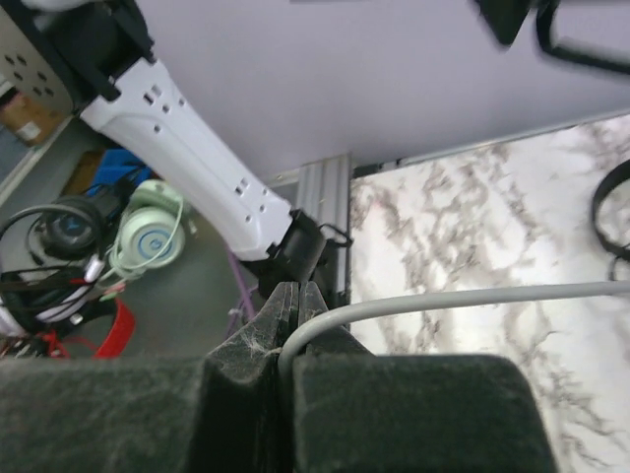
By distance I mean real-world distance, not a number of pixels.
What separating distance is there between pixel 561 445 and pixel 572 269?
0.183 meters

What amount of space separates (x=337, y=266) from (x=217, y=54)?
355mm

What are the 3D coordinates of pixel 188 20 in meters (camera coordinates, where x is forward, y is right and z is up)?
(0.526, -0.178, 0.301)

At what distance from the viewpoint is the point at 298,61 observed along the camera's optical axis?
1.837 ft

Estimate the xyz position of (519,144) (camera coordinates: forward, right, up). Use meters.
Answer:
(0.558, 0.293, 0.138)

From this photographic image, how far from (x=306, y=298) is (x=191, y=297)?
52.2cm

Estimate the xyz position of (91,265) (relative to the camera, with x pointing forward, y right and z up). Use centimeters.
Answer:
(62.4, -37.0, -4.3)

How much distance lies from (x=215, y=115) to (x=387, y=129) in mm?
288

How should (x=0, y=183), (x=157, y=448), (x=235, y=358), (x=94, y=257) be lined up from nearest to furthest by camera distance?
1. (x=157, y=448)
2. (x=235, y=358)
3. (x=94, y=257)
4. (x=0, y=183)

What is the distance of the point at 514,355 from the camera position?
38.4 cm

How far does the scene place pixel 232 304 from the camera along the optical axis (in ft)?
1.832

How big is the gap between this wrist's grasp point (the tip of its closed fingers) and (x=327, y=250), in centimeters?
40.0

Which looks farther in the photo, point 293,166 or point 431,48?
point 293,166

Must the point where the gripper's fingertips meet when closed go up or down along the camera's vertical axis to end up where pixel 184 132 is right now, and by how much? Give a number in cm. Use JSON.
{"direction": "up", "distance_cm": 10.7}

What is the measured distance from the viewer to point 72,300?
0.595m

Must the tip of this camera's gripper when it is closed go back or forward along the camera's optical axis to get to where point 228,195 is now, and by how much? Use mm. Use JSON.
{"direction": "forward", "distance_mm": 200}

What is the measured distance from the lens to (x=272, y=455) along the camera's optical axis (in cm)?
6.7

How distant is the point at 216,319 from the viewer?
552 millimetres

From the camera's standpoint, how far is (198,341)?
53.9cm

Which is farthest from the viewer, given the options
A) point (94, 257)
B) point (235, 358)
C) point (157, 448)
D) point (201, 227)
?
point (201, 227)

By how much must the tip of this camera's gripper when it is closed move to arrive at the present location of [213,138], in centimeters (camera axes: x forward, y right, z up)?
(18.9, -8.6, 10.8)

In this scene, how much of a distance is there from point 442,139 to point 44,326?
0.692m

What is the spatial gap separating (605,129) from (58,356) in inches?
32.73

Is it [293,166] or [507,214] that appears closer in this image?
[507,214]

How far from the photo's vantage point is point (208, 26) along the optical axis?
53.1cm

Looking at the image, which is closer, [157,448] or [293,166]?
[157,448]

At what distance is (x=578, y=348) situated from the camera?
0.367 meters
